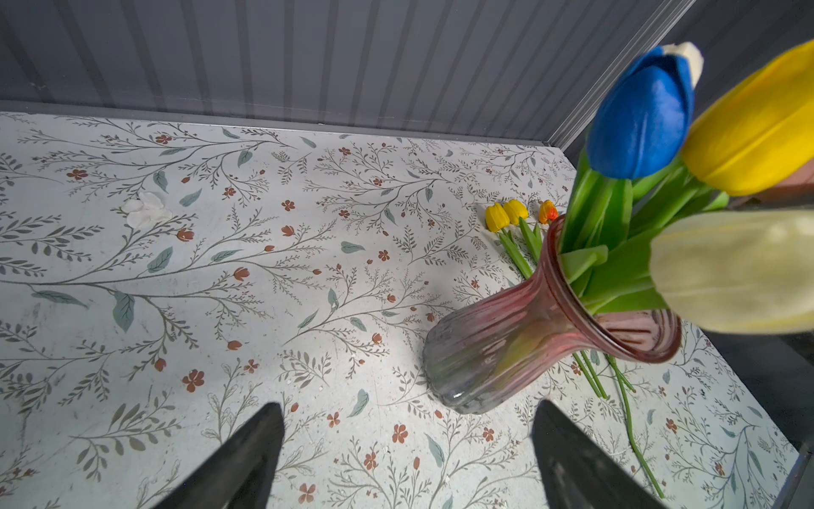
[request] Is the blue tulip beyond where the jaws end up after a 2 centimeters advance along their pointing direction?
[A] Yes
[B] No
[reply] A
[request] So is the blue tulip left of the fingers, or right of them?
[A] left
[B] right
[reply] B
